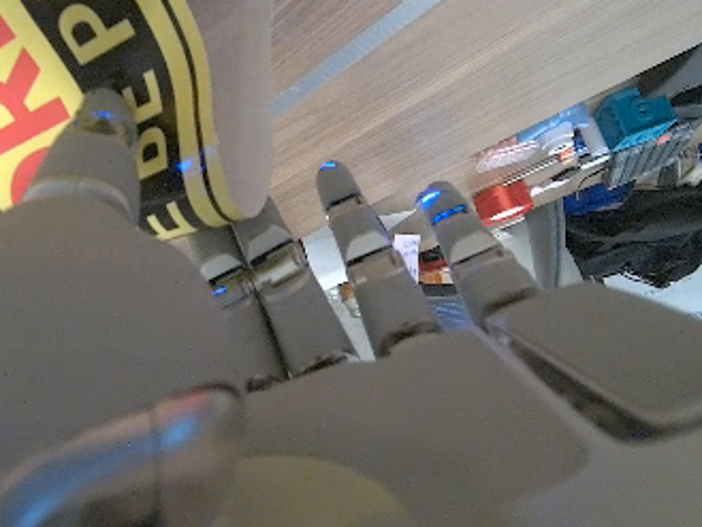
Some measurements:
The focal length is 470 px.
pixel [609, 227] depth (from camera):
144 centimetres
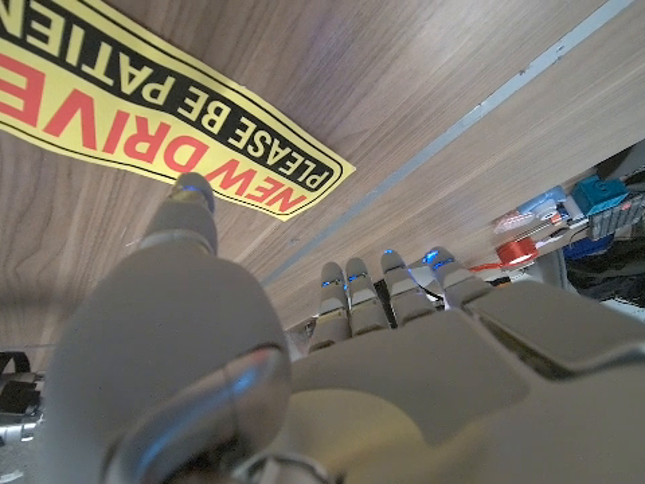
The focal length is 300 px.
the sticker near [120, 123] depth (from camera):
18 centimetres
